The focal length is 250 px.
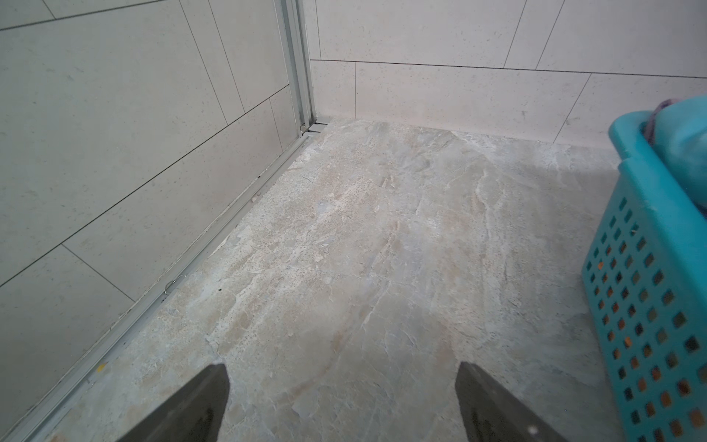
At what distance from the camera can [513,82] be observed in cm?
34.7

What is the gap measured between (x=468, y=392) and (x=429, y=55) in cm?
41.8

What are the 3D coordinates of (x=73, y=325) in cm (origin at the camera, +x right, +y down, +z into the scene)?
(-23.3, 8.0, 20.8)

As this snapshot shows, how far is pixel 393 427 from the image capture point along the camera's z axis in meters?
0.148

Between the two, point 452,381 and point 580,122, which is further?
point 580,122

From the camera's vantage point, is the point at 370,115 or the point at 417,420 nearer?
the point at 417,420

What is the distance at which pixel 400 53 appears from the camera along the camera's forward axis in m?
0.389

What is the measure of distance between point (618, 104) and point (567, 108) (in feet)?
0.166

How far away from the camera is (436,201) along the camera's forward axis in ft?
0.889

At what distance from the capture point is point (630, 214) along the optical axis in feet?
0.487

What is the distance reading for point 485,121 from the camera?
38.6 centimetres

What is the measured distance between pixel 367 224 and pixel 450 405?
0.503 ft

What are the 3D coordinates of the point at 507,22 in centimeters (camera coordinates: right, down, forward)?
(20.4, -24.2, 31.6)

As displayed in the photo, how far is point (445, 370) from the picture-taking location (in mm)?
166

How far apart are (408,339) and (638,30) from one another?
1.336 feet

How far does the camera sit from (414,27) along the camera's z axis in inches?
14.23

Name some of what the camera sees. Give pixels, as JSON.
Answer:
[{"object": "basket", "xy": [650, 298]}]

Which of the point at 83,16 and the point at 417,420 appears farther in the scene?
the point at 83,16
